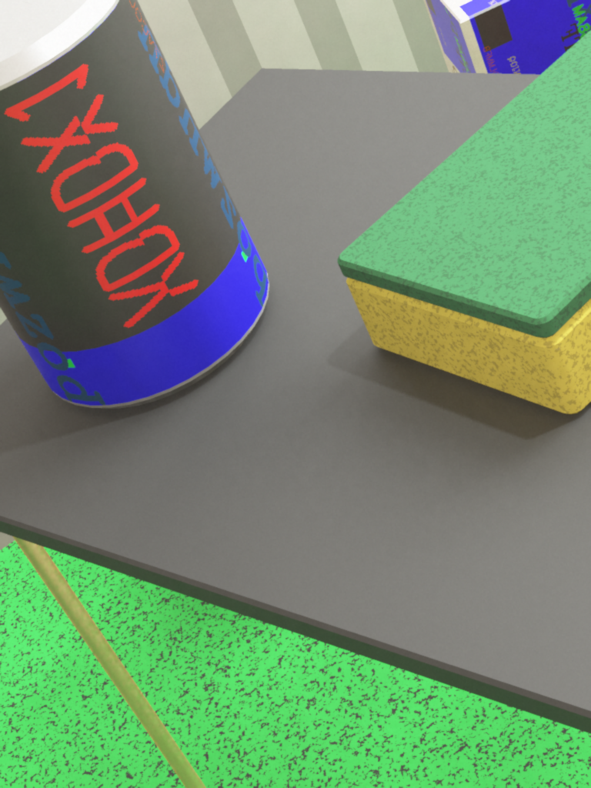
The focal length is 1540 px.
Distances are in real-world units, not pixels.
Input: Measure how far the point at (106, 8) and the point at (128, 691) are from each other.
Output: 249 millimetres
Input: Which is nearer to us in this shot, the point at (128, 691) or the point at (97, 20)?
Output: The point at (97, 20)
Input: The point at (548, 715) is how far from the camera?
Output: 316 millimetres
Input: Compute the depth of the point at (106, 8) in camera coordinates.
Output: 388 millimetres
Input: what is distance of the point at (302, 479) to the camera
Output: 392 millimetres
Input: Estimate how far from the lens the point at (164, 294) is.
Output: 420 millimetres
Input: At what distance from the camera does the point at (315, 135) appear?
Output: 526 millimetres
Input: how far apart the point at (302, 479) and the point at (164, 294)
Output: 67 millimetres
